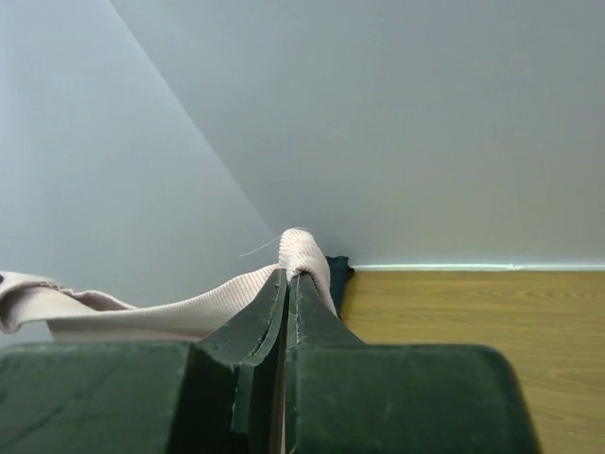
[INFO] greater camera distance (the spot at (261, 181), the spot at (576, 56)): The spot at (261, 181)
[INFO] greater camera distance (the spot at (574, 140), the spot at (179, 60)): The spot at (179, 60)
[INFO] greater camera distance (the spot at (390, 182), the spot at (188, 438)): The spot at (390, 182)
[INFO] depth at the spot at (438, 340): 76cm
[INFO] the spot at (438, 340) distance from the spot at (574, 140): 43cm
